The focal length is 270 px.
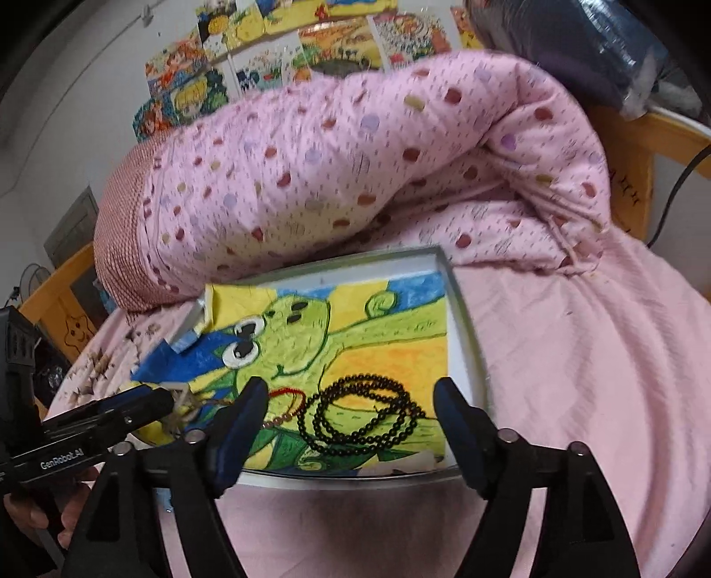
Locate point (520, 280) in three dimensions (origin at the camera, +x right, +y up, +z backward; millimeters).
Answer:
(185, 32, -258)

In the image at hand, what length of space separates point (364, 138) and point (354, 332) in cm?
19.2

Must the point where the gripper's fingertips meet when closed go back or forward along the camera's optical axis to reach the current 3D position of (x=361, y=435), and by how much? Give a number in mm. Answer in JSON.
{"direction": "forward", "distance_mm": 59}

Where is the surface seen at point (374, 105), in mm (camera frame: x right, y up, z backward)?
(22, 195, -207)

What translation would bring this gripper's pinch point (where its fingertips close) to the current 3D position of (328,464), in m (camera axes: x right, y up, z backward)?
(-0.017, -0.074, -0.043)

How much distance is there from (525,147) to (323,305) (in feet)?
0.962

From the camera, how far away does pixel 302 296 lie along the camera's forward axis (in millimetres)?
350

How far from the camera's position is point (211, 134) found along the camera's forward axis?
33.2cm

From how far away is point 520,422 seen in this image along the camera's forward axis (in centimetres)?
15.2

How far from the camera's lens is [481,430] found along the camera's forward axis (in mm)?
76

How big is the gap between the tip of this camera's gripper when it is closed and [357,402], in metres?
0.092

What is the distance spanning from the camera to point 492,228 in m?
0.278

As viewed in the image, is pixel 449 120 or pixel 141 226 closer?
pixel 449 120

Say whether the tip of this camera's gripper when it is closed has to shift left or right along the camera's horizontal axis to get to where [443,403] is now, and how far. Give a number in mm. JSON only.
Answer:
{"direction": "right", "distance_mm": 35}

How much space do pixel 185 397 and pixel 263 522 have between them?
0.146m

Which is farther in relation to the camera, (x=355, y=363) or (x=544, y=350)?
(x=355, y=363)

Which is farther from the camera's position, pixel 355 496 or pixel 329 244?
pixel 329 244

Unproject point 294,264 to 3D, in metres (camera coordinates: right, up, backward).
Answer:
(-0.081, 0.065, -0.383)

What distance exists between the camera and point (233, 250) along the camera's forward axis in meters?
0.335

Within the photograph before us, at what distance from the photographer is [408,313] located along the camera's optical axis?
0.902 ft

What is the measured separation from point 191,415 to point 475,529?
0.880ft

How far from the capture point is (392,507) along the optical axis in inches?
5.56

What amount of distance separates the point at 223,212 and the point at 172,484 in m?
0.316

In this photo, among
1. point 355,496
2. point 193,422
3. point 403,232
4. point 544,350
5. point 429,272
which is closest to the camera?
point 355,496

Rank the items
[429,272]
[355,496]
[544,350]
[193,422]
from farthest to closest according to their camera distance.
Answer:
1. [429,272]
2. [193,422]
3. [544,350]
4. [355,496]

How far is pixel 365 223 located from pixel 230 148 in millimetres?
217

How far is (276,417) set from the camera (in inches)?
8.69
